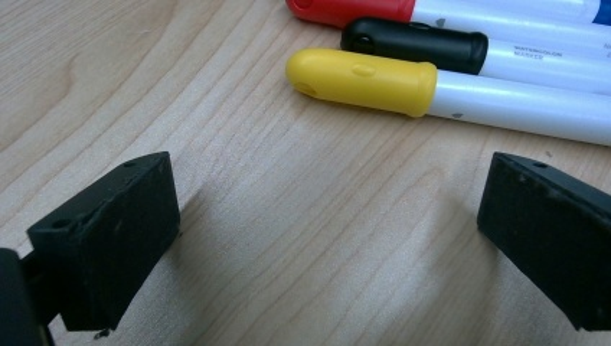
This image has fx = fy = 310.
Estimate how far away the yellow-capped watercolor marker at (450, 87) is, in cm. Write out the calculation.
Actual size ≈ 1.4 cm
Endpoints: (446, 116), (453, 72)
Apparent size = √((453 − 446)² + (116 − 72)²) = 45 px
Distance = focal length × actual size ÷ apparent size = 310 × 1.4 ÷ 45 = 9.6 cm
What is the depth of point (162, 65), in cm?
11.7
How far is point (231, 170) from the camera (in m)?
0.101
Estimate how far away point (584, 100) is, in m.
0.096
